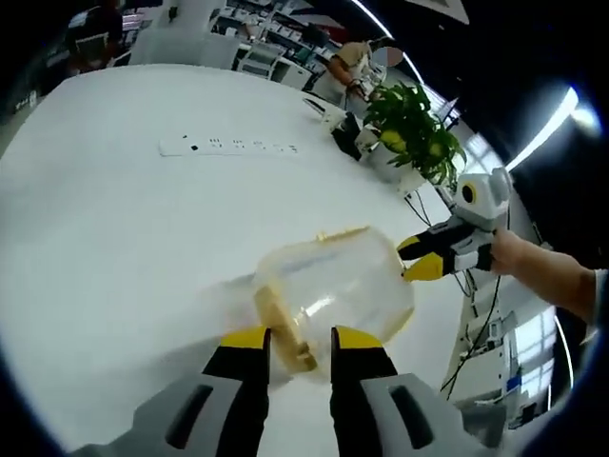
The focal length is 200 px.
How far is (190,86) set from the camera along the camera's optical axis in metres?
0.34

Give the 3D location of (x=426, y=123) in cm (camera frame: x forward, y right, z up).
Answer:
(41.8, 35.4, 31.6)

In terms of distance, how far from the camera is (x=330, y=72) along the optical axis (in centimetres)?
101.5

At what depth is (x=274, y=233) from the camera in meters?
0.24

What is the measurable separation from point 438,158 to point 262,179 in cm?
50.3

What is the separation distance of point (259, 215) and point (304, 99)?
73.5 cm

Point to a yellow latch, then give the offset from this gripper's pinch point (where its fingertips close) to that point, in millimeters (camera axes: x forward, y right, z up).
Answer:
[284,335], offset (-16, -7, -8)

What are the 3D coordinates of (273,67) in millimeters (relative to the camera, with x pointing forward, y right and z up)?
(2074, -384, 2370)

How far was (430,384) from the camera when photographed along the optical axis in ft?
0.76

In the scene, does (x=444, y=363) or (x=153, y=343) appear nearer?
(x=153, y=343)

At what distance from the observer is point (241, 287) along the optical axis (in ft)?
0.59

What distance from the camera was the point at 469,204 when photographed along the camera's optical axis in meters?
0.19

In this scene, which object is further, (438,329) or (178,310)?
(438,329)

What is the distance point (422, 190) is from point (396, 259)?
1.00 m

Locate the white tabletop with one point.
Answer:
[124,238]

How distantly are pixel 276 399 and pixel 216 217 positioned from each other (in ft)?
0.63

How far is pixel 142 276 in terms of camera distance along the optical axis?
0.13 metres

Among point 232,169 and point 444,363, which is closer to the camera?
point 232,169

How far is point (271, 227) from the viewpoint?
242mm
